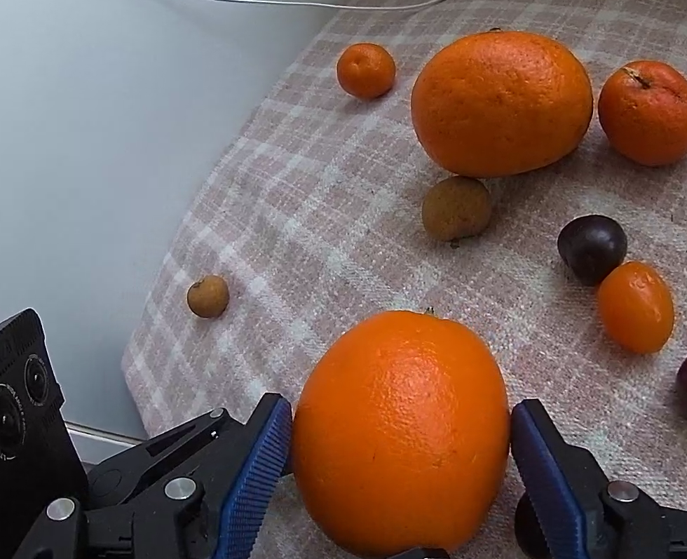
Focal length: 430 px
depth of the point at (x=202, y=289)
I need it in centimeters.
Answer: 25.2 centimeters
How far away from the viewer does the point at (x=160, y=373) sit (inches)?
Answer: 11.5 inches
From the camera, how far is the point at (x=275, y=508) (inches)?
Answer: 7.1 inches
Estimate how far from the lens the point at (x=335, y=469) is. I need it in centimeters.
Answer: 9.9 centimeters
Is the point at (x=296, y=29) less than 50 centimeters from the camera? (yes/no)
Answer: Yes
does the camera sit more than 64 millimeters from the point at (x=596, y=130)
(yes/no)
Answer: Yes
